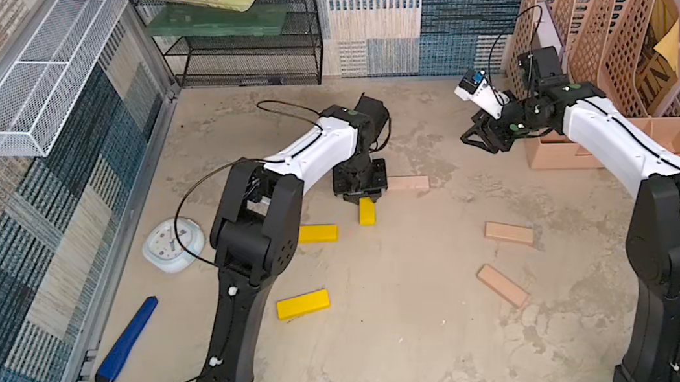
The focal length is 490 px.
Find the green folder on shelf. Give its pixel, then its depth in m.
(165, 19), 1.014 m
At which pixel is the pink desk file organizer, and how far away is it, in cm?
(636, 40), 107.8 cm
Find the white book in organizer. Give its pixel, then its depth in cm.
(548, 30), 101.7 cm
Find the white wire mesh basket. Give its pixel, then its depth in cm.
(26, 107), 72.5 cm
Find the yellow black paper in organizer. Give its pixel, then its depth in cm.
(657, 68), 100.8 cm
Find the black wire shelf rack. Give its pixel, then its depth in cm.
(202, 38), 116.2 cm
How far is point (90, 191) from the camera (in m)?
0.94
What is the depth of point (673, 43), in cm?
92.6
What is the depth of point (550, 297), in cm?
88.4
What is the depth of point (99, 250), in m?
0.97
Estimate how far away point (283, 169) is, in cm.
61.7
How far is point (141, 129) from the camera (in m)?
1.15
